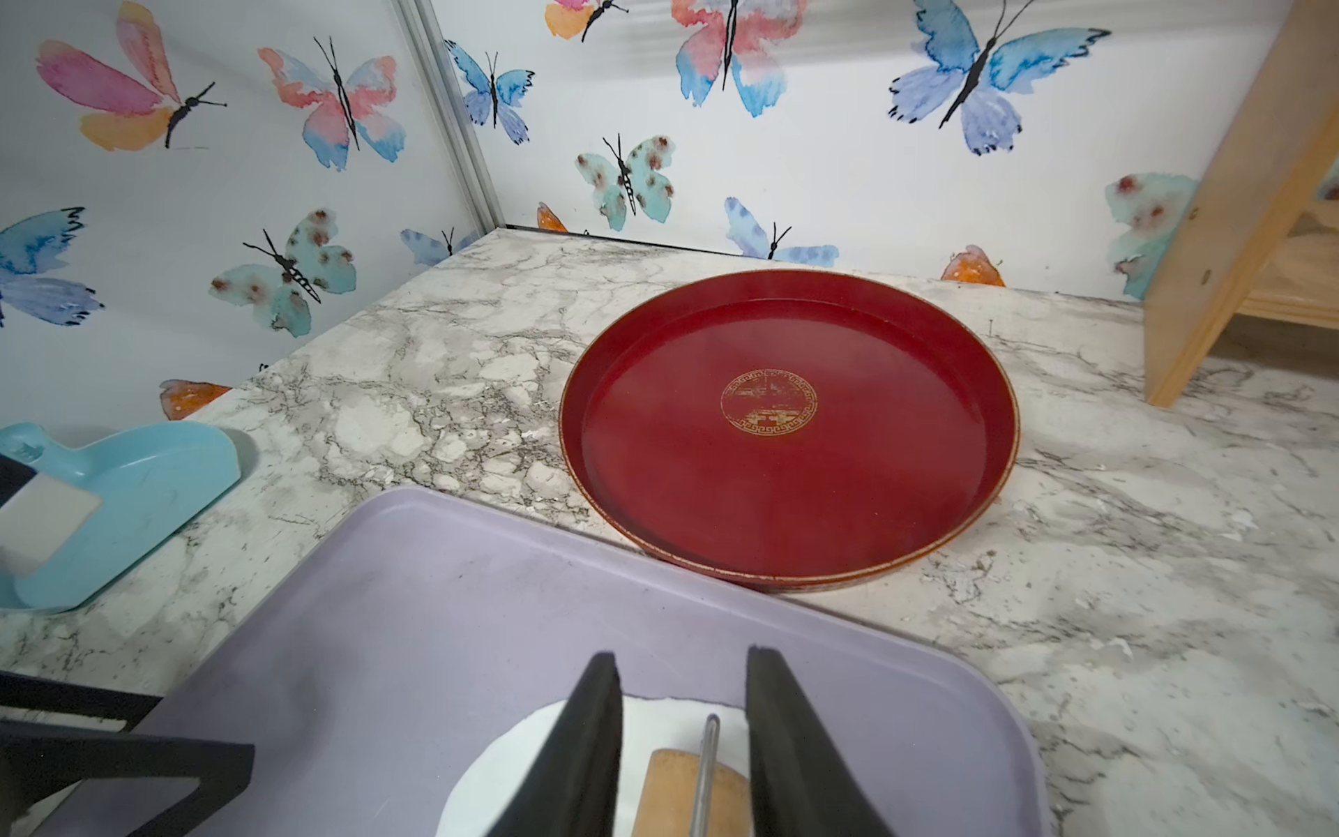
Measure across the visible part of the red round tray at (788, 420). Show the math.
True span ≈ 28.5 cm
Opposite edges: (561, 429), (1017, 429)
Span in the image = 1017 - 561 = 456 px
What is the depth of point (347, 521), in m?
0.31
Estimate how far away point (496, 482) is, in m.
0.33
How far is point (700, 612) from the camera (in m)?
0.24
